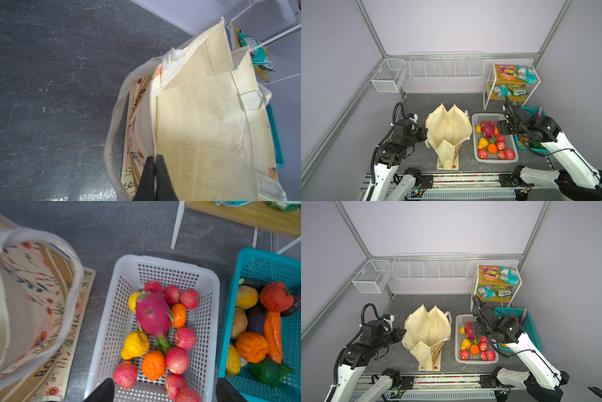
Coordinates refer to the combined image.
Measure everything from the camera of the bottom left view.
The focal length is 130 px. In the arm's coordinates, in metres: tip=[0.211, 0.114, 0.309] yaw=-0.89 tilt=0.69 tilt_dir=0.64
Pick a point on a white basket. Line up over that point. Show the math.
White basket: pixel (168, 267)
Spot straight below the gripper: (159, 354)
Gap right in the image ≈ 0.020 m
Gap up in the image ≈ 0.206 m
Image right, in the arm's axes = (cos(yaw), sin(yaw)) = (cos(-0.89), sin(-0.89)) = (0.629, -0.777)
Image up, in the arm's axes = (-sin(yaw), cos(yaw)) = (0.777, 0.629)
Move = gap right × image right + gap up × image up = 0.020 × (0.629, -0.777) + 0.206 × (0.777, 0.629) = (0.173, 0.114) m
New position = tip + move = (0.211, 0.114) + (0.173, 0.114) = (0.384, 0.228) m
Length of the move = √(0.173² + 0.114²) = 0.207 m
Lined up before moving (within 0.02 m)? 0.207 ≥ 0.02, so no
